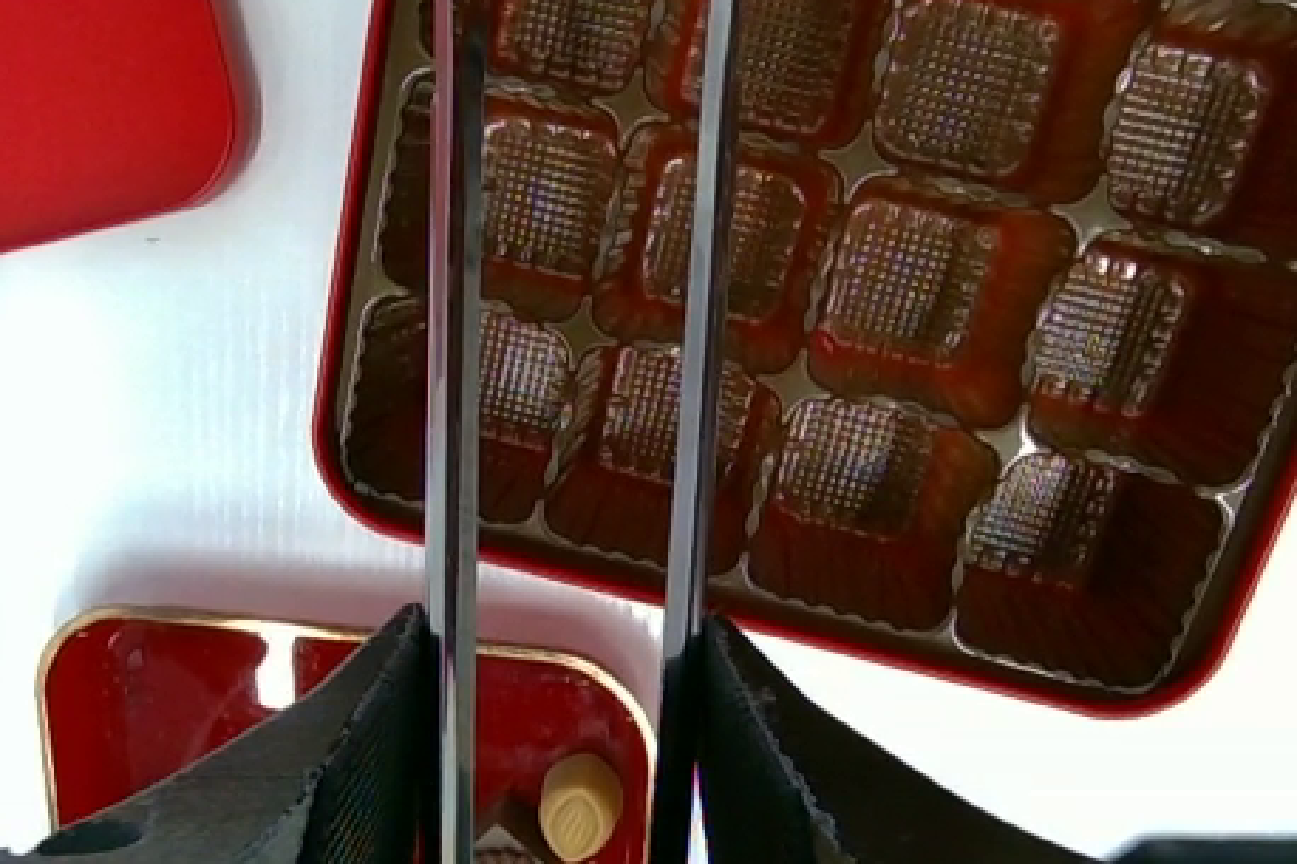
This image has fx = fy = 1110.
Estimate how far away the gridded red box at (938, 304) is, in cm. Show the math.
Physical size ≈ 4.1 cm
Opposite edges: (914, 400), (966, 200)
Size in the image = √((966 - 914)² + (400 - 200)²) = 207 px
Depth = focal length · physical size / size in the image = 1110 · 4.1 / 207 = 22.0 cm
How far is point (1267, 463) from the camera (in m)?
0.198
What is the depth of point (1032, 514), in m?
0.251
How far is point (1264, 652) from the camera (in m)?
0.260
